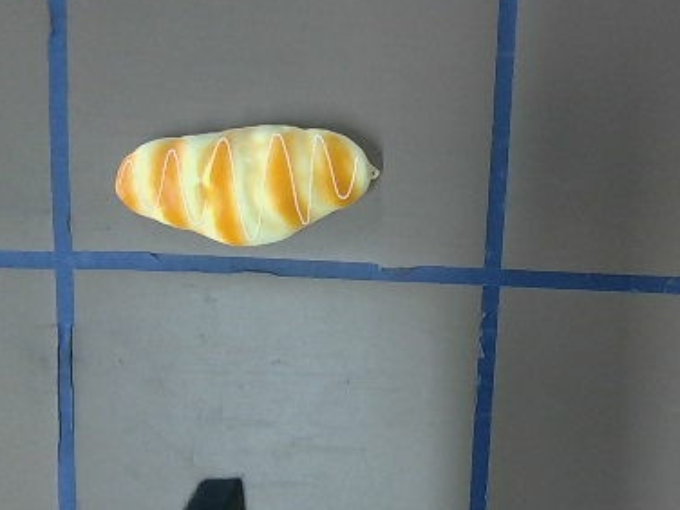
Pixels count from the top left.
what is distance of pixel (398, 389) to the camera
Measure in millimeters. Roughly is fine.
It's 481 mm away.
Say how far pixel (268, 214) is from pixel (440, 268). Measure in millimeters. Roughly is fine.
roughly 100 mm
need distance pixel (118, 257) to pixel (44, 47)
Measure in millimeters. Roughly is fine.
The distance is about 118 mm.
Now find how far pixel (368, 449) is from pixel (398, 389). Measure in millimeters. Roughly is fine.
Roughly 40 mm in a straight line.
